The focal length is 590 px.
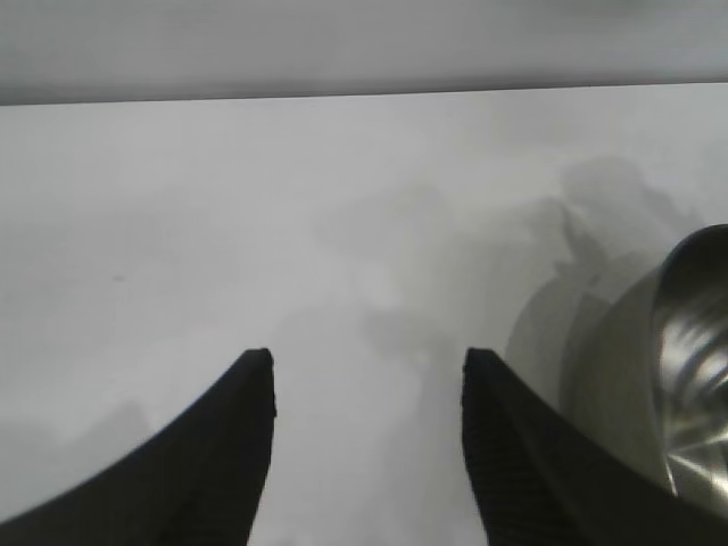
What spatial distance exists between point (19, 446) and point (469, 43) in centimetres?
35.8

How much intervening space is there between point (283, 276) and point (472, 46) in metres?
0.232

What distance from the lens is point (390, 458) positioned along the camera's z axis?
28.1 centimetres

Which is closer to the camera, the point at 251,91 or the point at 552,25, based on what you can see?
the point at 251,91

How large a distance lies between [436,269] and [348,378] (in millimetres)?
91

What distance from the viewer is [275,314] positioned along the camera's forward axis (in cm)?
28.8

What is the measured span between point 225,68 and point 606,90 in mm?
338

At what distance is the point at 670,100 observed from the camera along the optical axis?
551 millimetres

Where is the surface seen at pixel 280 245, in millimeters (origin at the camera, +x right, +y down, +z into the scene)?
(-49, -7, 307)

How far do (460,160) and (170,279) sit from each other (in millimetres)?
211

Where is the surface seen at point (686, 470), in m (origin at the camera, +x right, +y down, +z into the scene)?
(0.166, 0.113, 0.312)

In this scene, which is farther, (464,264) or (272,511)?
(464,264)

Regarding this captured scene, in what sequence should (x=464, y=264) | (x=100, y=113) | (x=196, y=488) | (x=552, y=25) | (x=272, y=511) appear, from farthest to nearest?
1. (x=552, y=25)
2. (x=464, y=264)
3. (x=100, y=113)
4. (x=272, y=511)
5. (x=196, y=488)

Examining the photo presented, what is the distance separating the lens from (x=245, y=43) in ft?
1.093

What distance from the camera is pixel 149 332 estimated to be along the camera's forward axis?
10.17 inches

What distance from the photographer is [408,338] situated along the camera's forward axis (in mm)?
315

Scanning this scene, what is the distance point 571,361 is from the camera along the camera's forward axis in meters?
0.357

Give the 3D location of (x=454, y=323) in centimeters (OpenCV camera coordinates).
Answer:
(4.6, 3.8, 33.2)

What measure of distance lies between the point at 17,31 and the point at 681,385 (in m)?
0.390

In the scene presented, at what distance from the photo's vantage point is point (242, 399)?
0.095m

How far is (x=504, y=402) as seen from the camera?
0.096 meters

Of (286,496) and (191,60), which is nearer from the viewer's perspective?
(286,496)

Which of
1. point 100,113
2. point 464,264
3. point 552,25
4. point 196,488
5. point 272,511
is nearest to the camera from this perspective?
point 196,488
